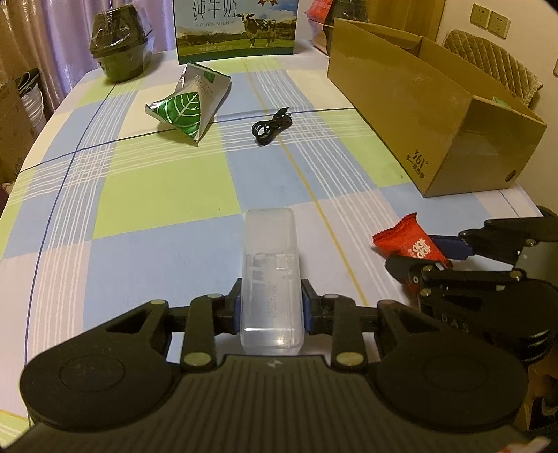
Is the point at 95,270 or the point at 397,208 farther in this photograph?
the point at 397,208

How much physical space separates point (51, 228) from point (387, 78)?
1.416 ft

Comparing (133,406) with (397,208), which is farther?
(397,208)

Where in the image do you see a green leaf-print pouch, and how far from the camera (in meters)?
[188, 100], 0.293 meters

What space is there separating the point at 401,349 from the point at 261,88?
1.412ft

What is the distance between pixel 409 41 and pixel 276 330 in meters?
0.569

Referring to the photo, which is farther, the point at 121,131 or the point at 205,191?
the point at 121,131

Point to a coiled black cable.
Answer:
(271,126)

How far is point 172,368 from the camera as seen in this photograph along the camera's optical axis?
0.055m

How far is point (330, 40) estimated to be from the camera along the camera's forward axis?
1.669ft

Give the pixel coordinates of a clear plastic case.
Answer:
(270,275)

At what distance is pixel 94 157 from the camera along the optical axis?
27.8cm

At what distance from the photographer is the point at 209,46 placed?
18.31 inches

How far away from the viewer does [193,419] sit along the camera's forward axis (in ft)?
0.131

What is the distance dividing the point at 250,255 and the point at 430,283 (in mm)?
112

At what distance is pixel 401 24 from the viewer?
2.138 ft

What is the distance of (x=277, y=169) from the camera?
0.886ft

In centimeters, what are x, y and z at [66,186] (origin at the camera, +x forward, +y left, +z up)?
(24.5, 25.7, 4.3)

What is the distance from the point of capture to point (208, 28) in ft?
1.408

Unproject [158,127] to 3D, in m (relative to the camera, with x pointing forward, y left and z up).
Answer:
(0.318, 0.160, 0.131)
